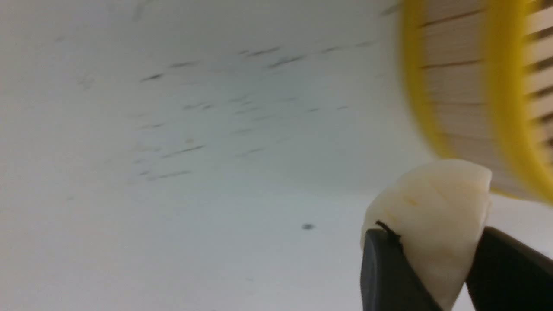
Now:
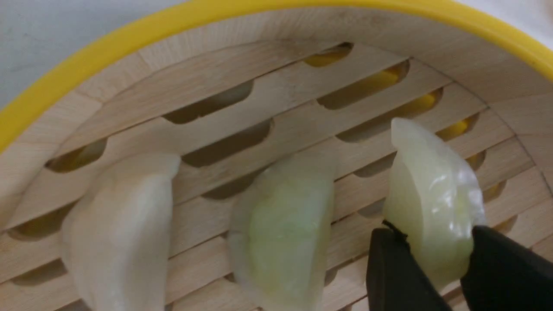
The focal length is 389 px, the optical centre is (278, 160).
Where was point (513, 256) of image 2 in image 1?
on the gripper
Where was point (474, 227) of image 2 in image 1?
on the gripper
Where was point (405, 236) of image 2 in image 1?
on the gripper
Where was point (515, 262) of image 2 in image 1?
on the gripper
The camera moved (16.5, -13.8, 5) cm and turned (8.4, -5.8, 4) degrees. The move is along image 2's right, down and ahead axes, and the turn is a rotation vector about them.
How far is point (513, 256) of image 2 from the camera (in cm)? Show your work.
Match in image 1: it moves with the camera, so can't triangulate
Depth by eye ~ 9.5 cm
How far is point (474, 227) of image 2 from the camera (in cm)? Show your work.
Match in image 1: it moves with the camera, so can't triangulate
Depth by eye ~ 11.3 cm
